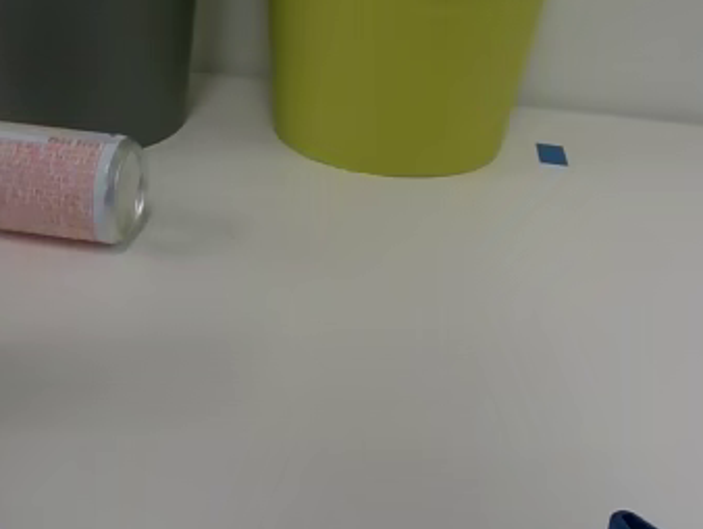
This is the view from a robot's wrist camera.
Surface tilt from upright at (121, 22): 6°
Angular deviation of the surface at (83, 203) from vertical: 8°
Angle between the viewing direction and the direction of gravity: 61°
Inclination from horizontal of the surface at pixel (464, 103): 85°
